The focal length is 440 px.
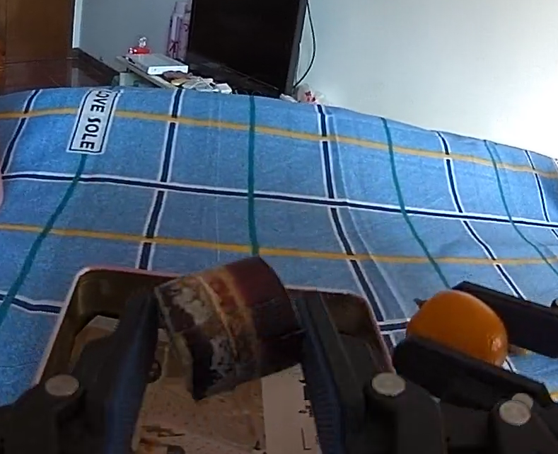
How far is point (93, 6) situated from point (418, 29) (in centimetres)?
329.5

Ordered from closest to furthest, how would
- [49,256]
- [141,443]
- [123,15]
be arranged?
[141,443] → [49,256] → [123,15]

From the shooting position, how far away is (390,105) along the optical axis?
1.510 metres

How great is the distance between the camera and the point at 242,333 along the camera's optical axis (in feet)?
0.333

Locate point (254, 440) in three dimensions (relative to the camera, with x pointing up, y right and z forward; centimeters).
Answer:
(-10.1, -0.9, 18.6)

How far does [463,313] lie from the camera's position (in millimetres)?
137

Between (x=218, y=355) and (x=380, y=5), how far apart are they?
1603 mm

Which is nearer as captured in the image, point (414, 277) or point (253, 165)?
point (414, 277)

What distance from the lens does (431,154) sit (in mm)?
471

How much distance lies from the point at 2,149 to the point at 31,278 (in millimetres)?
184

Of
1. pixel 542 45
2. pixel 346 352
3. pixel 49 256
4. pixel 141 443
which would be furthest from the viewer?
pixel 542 45

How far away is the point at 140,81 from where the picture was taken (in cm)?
209.4

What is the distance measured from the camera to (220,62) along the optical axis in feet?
6.217

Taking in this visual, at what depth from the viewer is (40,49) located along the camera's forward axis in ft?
11.517

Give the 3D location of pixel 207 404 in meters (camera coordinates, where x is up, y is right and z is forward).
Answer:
(-0.087, -0.033, 0.198)

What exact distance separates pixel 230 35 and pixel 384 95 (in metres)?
0.762

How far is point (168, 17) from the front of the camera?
8.027ft

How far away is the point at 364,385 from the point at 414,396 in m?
0.011

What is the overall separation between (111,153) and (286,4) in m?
1.402

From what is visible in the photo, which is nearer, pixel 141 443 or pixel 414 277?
pixel 141 443

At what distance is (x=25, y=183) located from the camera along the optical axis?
1.078 ft

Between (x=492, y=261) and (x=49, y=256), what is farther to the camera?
(x=492, y=261)

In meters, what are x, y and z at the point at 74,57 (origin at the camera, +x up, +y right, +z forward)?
(1.710, -2.043, 3.776)
